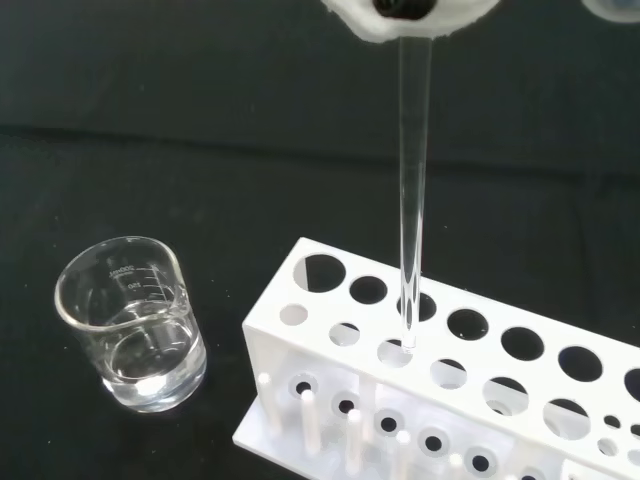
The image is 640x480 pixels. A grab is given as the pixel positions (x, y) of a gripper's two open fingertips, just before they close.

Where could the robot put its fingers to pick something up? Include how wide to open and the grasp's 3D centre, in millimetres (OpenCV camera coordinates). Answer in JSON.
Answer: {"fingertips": [[54, 346], [201, 279]], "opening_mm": 90, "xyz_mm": [-114, 42, 364]}

